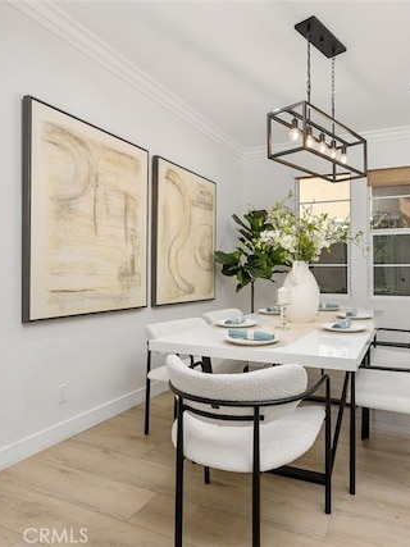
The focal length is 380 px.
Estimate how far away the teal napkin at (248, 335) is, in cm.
197.2
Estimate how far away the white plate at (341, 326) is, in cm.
226.4
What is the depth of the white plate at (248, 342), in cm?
185.8
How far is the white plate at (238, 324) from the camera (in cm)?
243.4
